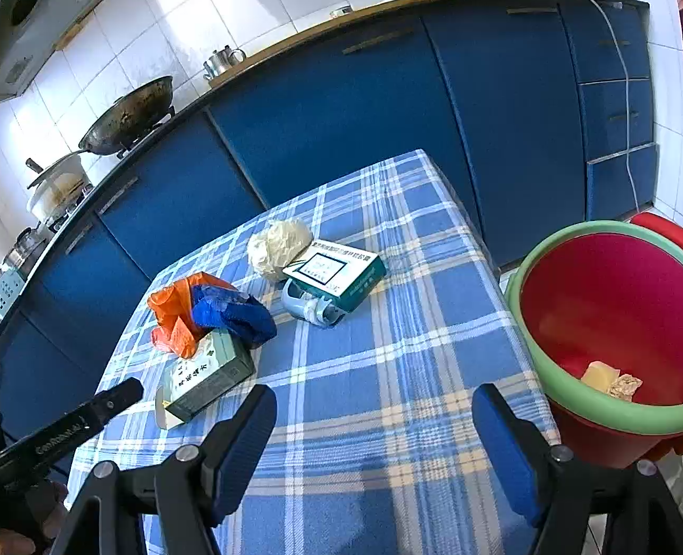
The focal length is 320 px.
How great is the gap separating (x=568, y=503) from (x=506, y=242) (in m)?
0.891

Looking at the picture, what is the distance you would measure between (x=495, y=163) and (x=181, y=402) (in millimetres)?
770

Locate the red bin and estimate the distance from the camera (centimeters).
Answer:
[624, 318], 29.4 centimeters

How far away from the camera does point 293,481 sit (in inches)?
6.49

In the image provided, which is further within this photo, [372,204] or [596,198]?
[596,198]

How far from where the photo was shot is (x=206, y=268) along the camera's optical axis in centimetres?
46.3

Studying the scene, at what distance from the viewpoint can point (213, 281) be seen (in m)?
0.305

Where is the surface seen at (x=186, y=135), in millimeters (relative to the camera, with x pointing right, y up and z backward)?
(-326, 297, -572)

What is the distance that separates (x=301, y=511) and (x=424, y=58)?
28.19 inches

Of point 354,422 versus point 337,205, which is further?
point 337,205

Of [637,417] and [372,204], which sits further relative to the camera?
[372,204]

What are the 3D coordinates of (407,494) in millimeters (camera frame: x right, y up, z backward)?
(31, -109, -133)

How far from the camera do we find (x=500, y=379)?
157mm

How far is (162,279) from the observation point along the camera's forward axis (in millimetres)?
548

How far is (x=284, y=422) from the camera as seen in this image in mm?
201

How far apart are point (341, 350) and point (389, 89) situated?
55.6 cm

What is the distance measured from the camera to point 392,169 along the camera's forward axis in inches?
16.44

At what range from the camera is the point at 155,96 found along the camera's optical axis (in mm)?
665
